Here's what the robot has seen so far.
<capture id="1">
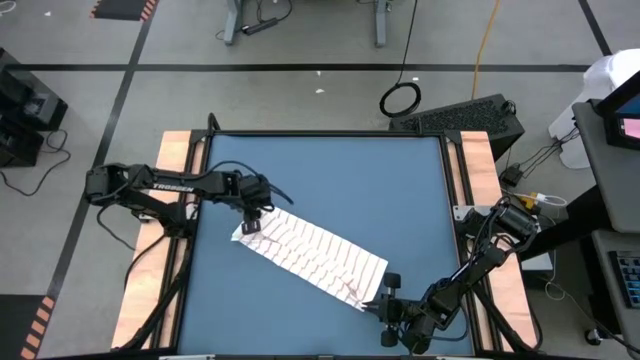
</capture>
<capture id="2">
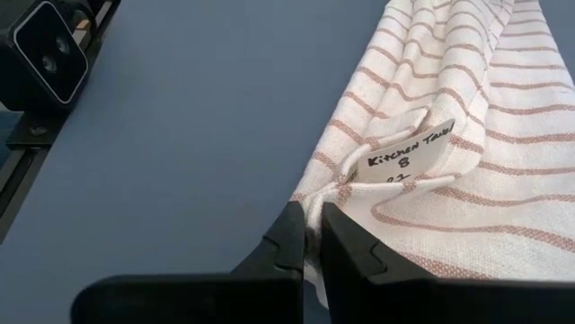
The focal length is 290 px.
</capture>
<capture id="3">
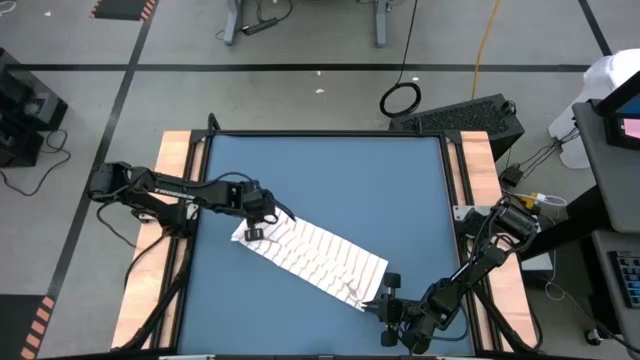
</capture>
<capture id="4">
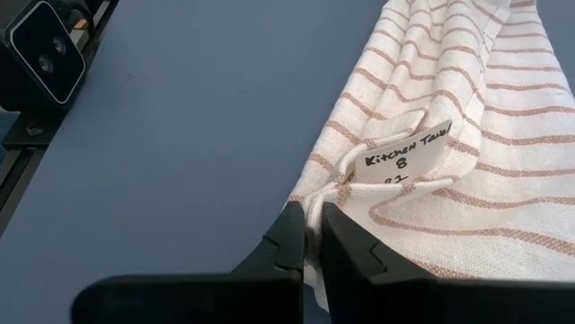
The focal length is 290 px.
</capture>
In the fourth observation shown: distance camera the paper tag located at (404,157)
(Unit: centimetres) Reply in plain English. Depth: 14.2 cm.
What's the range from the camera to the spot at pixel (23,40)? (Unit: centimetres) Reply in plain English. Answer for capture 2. 14.0 cm or so.
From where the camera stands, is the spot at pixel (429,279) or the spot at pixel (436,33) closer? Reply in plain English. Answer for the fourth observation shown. The spot at pixel (429,279).
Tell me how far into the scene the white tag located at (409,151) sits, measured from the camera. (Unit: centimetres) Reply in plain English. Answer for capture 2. About 14.7 cm from the camera.
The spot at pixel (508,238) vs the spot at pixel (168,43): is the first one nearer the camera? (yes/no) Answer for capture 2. Yes
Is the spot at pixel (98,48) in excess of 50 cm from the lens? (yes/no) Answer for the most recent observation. No
